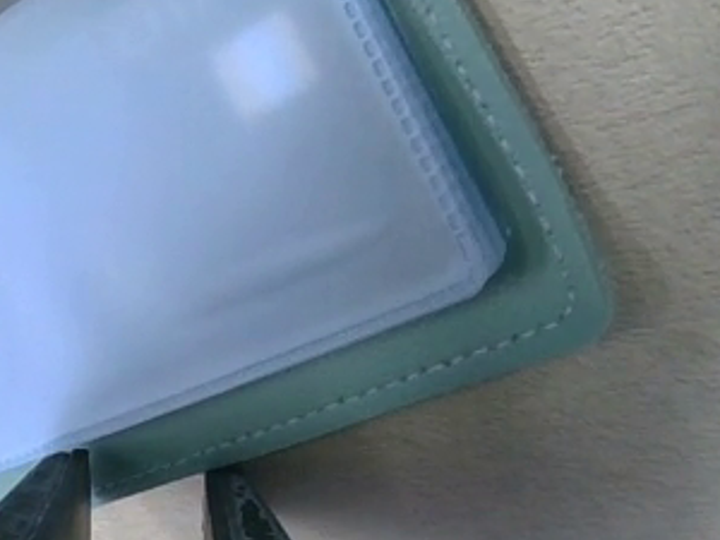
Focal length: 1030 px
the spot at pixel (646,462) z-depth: 12.4 cm.
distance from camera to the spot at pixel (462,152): 11.0 cm.
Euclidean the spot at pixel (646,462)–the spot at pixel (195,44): 7.0 cm.
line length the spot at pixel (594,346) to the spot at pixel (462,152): 2.8 cm.
